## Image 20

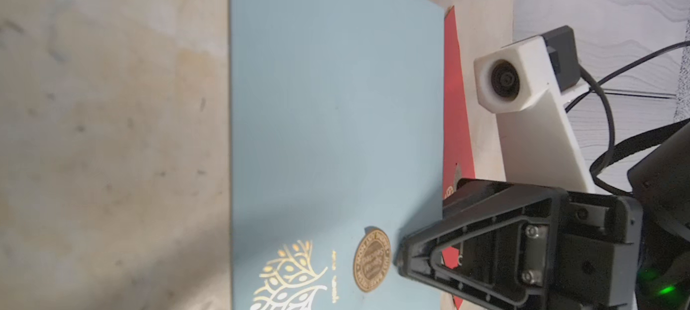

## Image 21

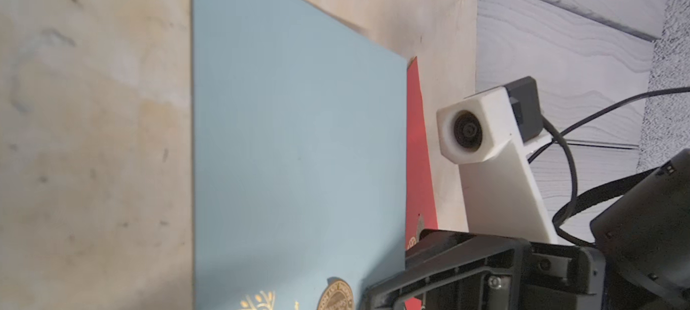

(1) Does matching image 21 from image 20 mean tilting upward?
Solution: Yes
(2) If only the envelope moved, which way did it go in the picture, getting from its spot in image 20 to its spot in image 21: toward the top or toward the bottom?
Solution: Toward the bottom
